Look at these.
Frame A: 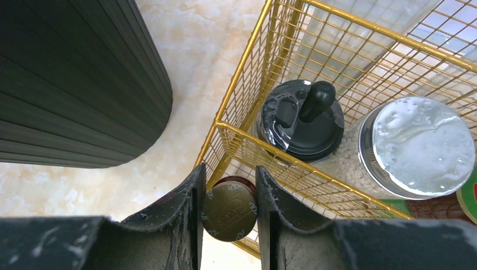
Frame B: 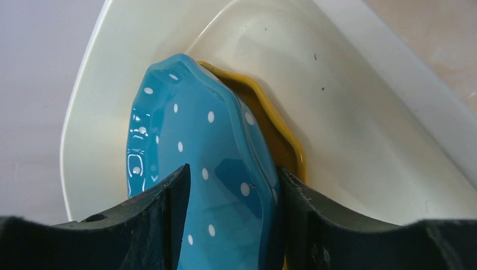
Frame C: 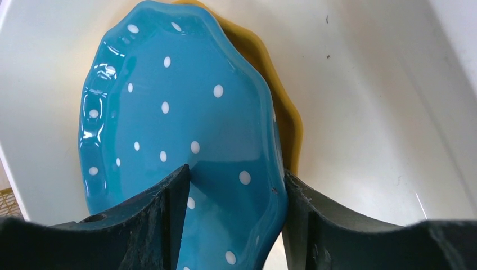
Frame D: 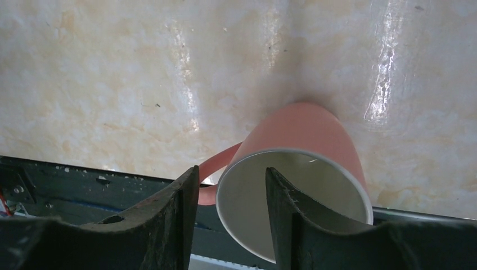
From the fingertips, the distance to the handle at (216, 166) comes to 32 mm.
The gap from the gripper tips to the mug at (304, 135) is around 49 mm.
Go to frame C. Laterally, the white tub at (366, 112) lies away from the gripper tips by 75 mm to the right.
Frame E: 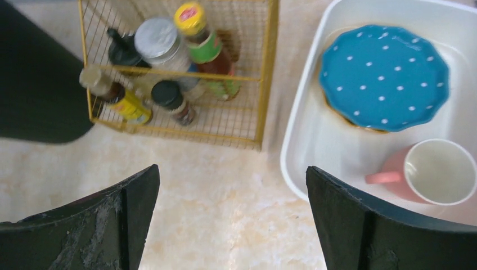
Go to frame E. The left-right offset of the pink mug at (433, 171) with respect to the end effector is 298 mm to the right.
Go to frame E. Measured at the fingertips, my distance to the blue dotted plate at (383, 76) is 378 mm.
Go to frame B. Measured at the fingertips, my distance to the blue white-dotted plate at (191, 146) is 40 mm.
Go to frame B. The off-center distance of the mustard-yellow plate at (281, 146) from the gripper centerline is 31 mm to the right.
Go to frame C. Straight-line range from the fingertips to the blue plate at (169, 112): 52 mm.
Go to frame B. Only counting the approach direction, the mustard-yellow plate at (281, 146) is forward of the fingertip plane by 15 mm.
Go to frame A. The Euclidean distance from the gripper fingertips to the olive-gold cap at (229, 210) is 36 mm.
